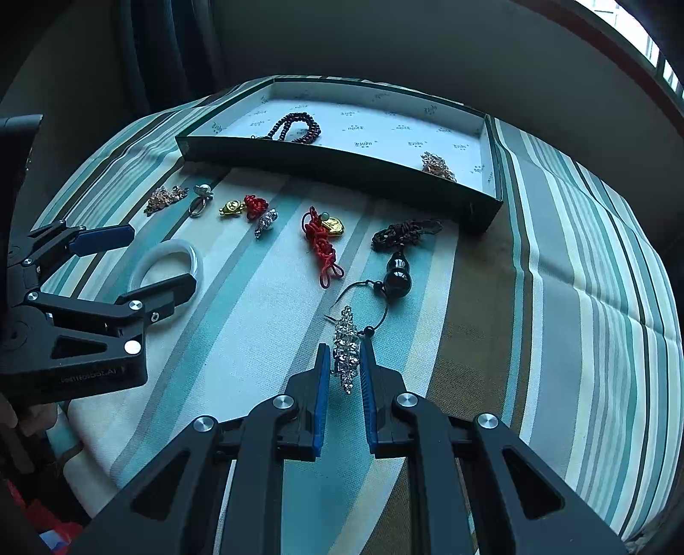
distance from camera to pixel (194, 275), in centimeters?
15.7 cm

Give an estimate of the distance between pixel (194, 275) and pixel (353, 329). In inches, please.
4.5 in

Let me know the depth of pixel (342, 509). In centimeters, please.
9.6 cm

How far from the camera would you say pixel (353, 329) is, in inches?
5.2 in

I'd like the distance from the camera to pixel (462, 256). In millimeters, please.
176 mm

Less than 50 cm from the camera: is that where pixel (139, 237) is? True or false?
True

